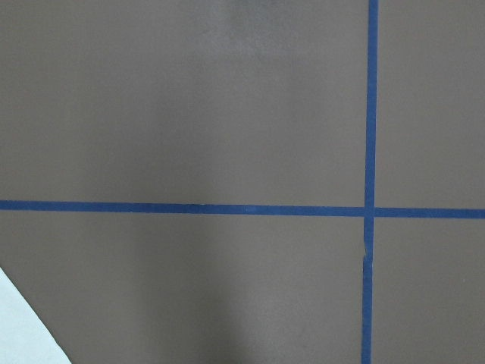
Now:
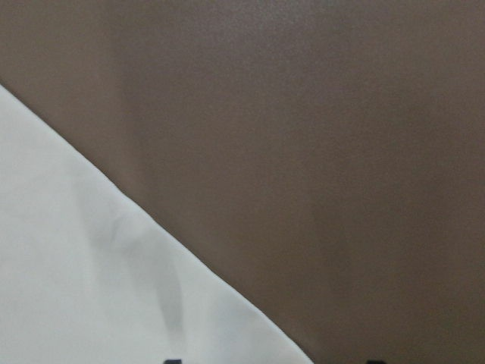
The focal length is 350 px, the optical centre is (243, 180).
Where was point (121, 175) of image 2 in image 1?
[57, 332]
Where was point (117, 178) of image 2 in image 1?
[55, 333]
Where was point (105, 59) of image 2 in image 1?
[62, 276]
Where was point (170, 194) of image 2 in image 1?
[79, 346]
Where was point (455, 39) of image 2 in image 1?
[218, 307]
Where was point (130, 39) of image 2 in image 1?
[77, 270]
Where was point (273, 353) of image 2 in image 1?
out of view
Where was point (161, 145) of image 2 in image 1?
[80, 323]
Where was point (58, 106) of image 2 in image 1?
[33, 292]
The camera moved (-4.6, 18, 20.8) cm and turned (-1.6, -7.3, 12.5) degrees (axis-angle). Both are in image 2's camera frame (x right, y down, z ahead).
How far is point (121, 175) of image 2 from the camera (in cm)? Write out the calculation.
Same point in image 1: (57, 332)
Lens distortion: small
Without the rotation = (57, 332) rotated by (1.6, 7.3, -12.5) degrees = (145, 343)
Disparity in y = 343 − 175 = 168 px
Pixels from centre = 343 − 180 = 163 px
Depth = (focal length × move down − pixels from centre × move ahead) / disparity = (350 × 18 − 163 × 20.8) / 168 = (6300 − 3390.4) / 168 = 2909.6 / 168 = 17.3 cm
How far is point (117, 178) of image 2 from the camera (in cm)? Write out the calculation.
Same point in image 1: (55, 333)
Lens distortion: small
Without the rotation = (55, 333) rotated by (1.6, 7.3, -12.5) degrees = (144, 344)
Disparity in y = 344 − 178 = 166 px
Pixels from centre = 344 − 180 = 164 px
Depth = (focal length × move down − pixels from centre × move ahead) / disparity = (350 × 18 − 164 × 20.8) / 166 = (6300 − 3411.2) / 166 = 2888.8 / 166 = 17.4 cm
